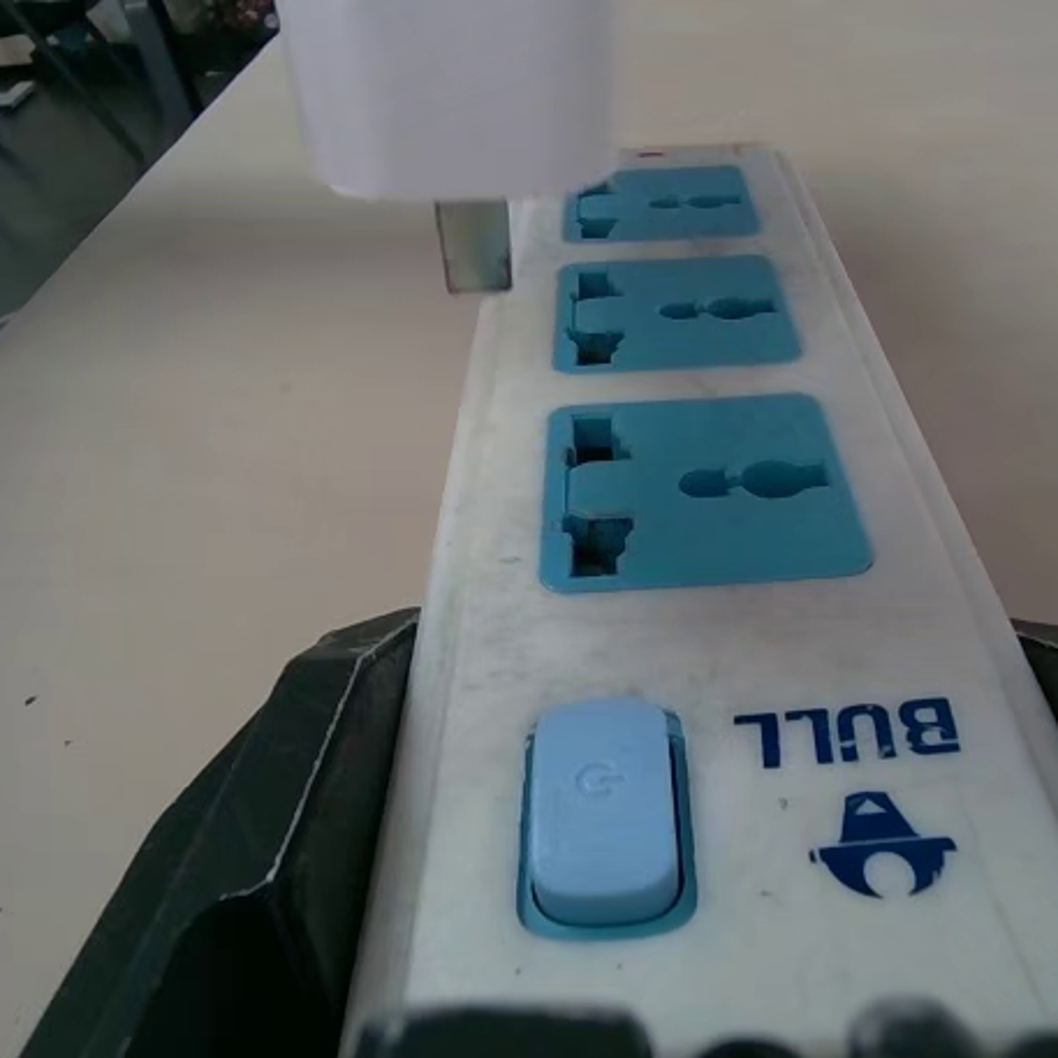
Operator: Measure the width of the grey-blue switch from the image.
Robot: 0.011 m.
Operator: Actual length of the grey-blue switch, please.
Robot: 0.017 m.
